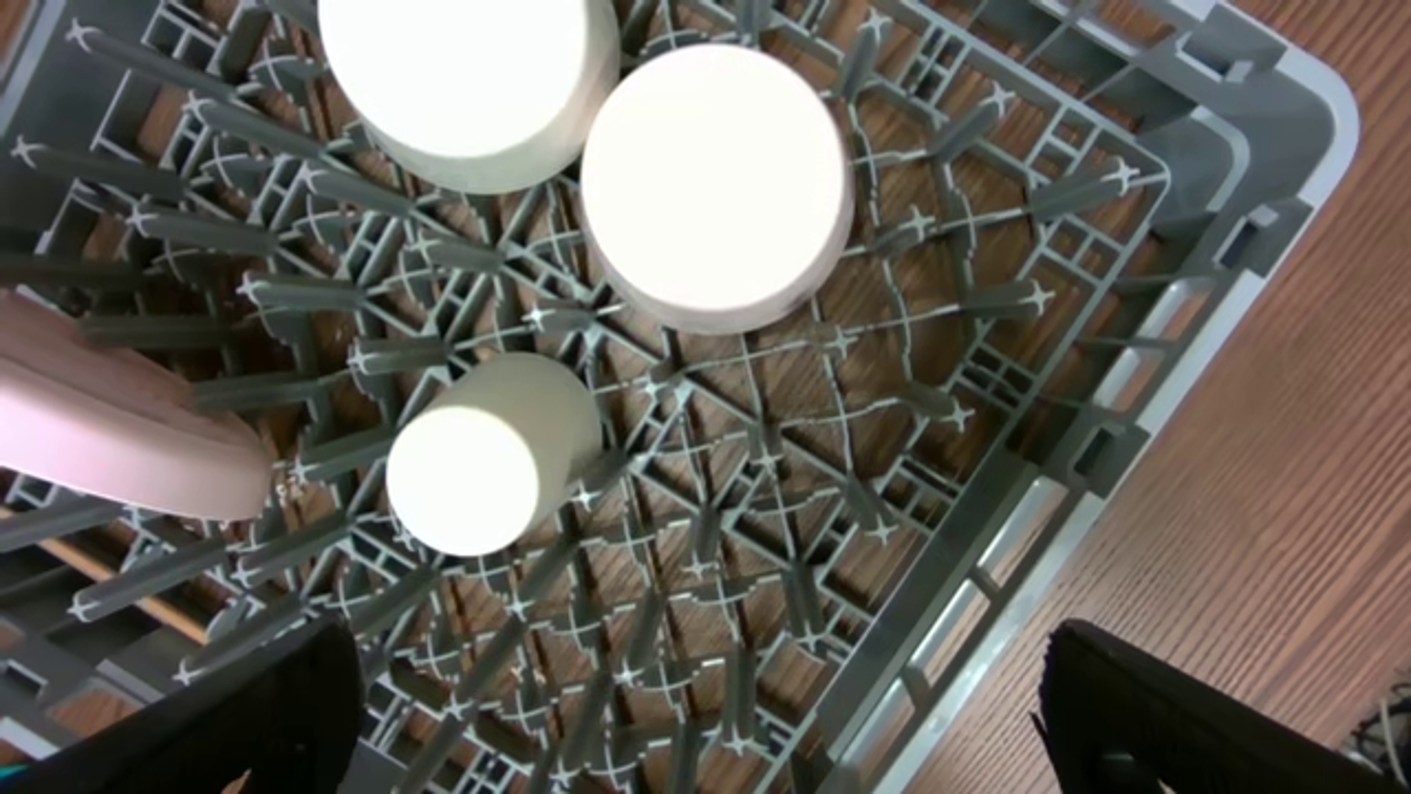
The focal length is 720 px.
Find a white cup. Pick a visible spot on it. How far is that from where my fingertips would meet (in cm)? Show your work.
Where the fingertips would meet: pixel (697, 657), depth: about 9.5 cm
White cup: pixel (492, 451), depth: about 25.7 cm
Forward = object depth - fingertip depth = 25.7 - 9.5 = 16.2 cm
Right of the fingertips: about -7.4 cm
Down from the fingertips: about -1.4 cm
Total distance = sqrt(forward^2 + right^2 + down^2) = sqrt(16.2^2 + (-7.4)^2 + (-1.4)^2) = 17.9 cm
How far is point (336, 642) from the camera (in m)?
0.09
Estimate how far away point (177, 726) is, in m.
0.06
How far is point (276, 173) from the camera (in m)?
0.35
